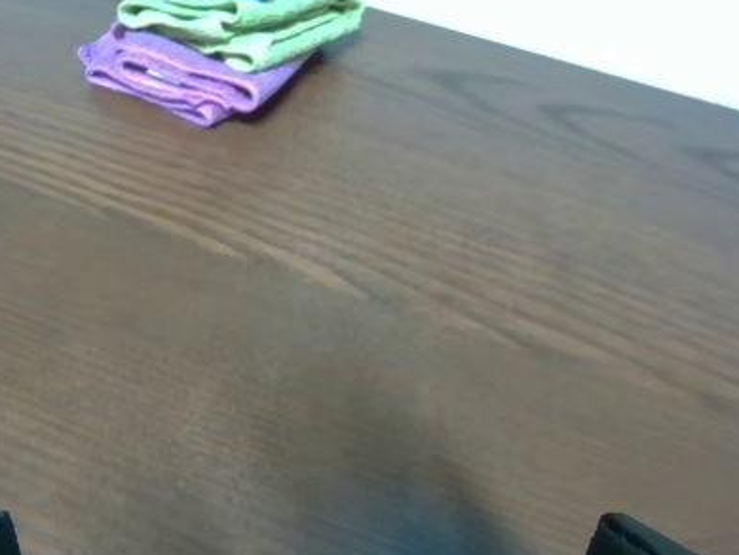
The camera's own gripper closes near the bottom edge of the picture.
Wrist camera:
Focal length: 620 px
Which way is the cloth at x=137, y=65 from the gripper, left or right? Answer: left
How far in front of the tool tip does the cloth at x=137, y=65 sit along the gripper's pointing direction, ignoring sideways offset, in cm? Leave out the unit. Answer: 33.5
